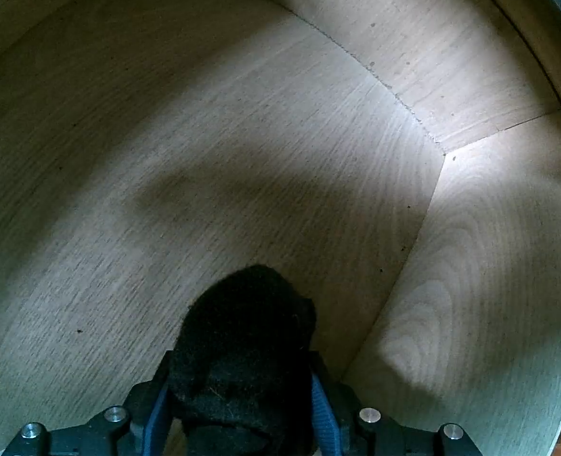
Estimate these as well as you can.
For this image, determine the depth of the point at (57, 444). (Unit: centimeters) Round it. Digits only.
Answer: 5
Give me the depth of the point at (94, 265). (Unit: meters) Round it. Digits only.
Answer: 0.12
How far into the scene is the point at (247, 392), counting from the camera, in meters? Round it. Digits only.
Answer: 0.08
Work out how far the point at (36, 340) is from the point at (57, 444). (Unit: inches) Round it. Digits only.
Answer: 3
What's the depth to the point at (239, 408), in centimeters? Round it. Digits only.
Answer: 8
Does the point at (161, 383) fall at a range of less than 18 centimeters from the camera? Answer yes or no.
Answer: yes
